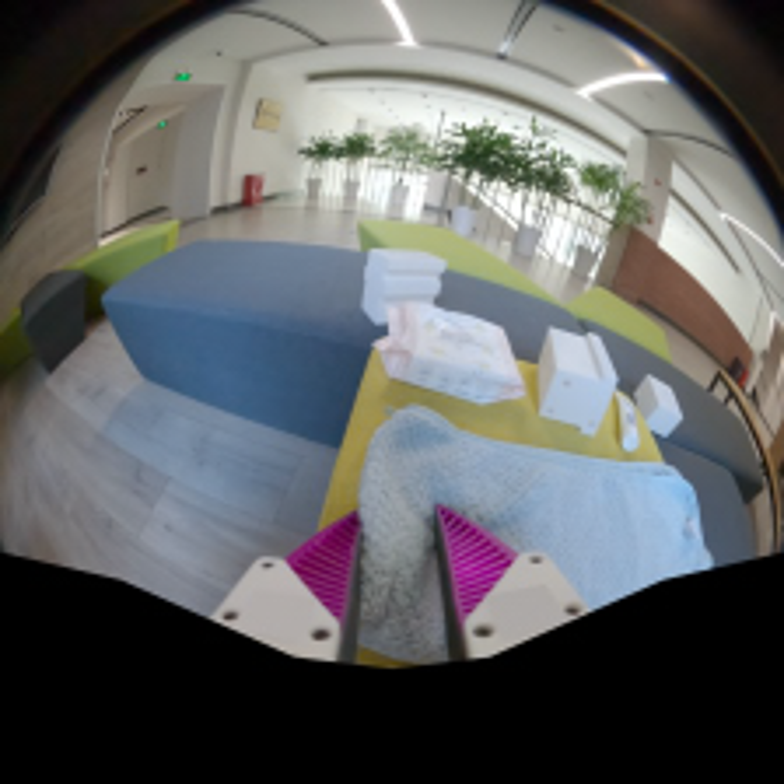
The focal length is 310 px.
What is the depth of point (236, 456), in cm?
67.4
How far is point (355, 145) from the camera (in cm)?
442.9
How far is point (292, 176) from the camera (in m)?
4.759
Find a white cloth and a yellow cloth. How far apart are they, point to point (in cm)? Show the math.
White cloth: pixel (460, 355), depth ≈ 29.9 cm
Yellow cloth: pixel (512, 421), depth ≈ 29.2 cm
Offset across the image ≈ 8.6 cm
Depth offset = 29.9 − 29.2 = 0.7 cm
Straight-line distance = √(offset across the image² + depth offset²) = √(8.6² + 0.7²) = 8.6 cm
